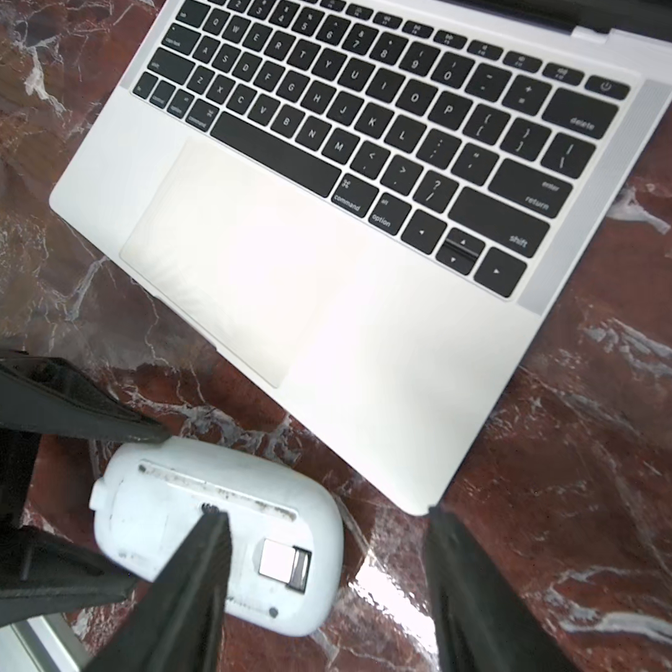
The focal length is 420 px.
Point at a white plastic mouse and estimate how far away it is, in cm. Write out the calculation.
Pixel: (164, 481)
Opposite edges: (101, 478), (339, 573)
Size in pixels = √((339 − 101)² + (573 − 478)²) = 256 px
Physical size ≈ 10.8 cm
Depth = focal length × physical size / size in pixels = 420 × 10.8 / 256 = 17.7 cm
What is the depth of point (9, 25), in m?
0.38
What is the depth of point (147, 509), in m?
0.17
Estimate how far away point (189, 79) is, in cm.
27.1
